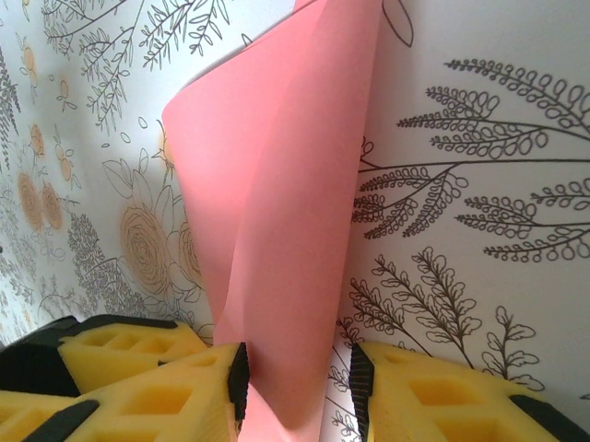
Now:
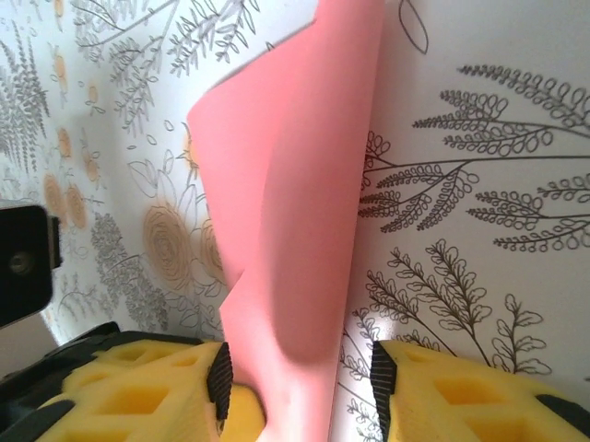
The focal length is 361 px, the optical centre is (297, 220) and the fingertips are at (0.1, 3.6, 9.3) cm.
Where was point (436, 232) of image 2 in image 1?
[423, 239]
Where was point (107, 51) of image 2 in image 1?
[76, 42]
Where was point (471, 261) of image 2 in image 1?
[460, 271]
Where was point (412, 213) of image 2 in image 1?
[397, 218]
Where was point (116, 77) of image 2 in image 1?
[87, 71]
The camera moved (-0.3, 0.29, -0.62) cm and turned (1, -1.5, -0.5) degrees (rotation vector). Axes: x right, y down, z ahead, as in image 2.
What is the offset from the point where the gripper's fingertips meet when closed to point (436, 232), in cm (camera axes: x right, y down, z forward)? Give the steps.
Same point in image 1: (423, 239)
Lens distortion: small
With the camera's turn undone = (423, 239) rotated by (-1, 1.5, 0.5) degrees = (434, 247)
Disparity in y = 247 - 232 = 15 px
Pixels from centre = 247 - 220 = 27 px
Depth = (focal length * move down - pixels from centre * move ahead) / disparity = (361 * 0.29 - 27 * (-0.62)) / 15 = (104.69 - (-16.74)) / 15 = 121.43 / 15 = 8.1 cm
Right of the camera = (x - centre x) * depth / focal length = (436 - 297) * 8.1 / 361 = 3.1 cm
Down from the camera = (y - centre y) * depth / focal length = (232 - 220) * 8.1 / 361 = 0.3 cm
Offset = (right, down, depth) - fingertips = (3.1, 0.3, 8.1) - (0.1, 3.6, 9.3) = (3.0, -3.3, -1.2) cm
Would closing now pinch that exact spot? no
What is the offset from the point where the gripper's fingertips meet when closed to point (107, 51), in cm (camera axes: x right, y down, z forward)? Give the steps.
Same point in image 1: (76, 42)
Lens distortion: small
With the camera's turn undone = (76, 42) rotated by (-1, 1.5, 0.5) degrees = (92, 51)
Disparity in x = 92 - 107 = -15 px
Pixels from centre = 92 - 297 = -205 px
Depth = (focal length * move right - pixels from centre * move ahead) / disparity = (361 * (-0.3) - (-205) * (-0.62)) / (-15) = (-108.3 - 127.1) / (-15) = -235.4 / (-15) = 15.7 cm
Right of the camera: about -8.4 cm
Down from the camera: about -7.5 cm
Offset = (right, down, depth) - fingertips = (-8.4, -7.5, 15.7) - (0.1, 3.6, 9.3) = (-8.5, -11.1, 6.4) cm
Would closing now pinch that exact spot? no
